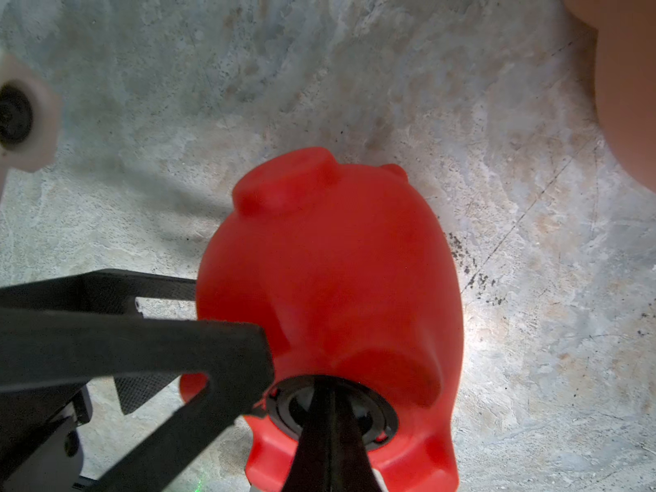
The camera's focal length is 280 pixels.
Does the belly plug located at (377, 419) or point (210, 462) sit farther from the camera?
Answer: Point (210, 462) is the more distant one.
Camera distance of point (204, 109)?
Answer: Roughly 16.4 cm from the viewpoint.
Compare the depth of point (356, 473) and point (2, 231). Which is farther?
Answer: My answer is point (2, 231).
Estimate how far from the lens point (42, 241) is.
Answer: 21.7 cm.
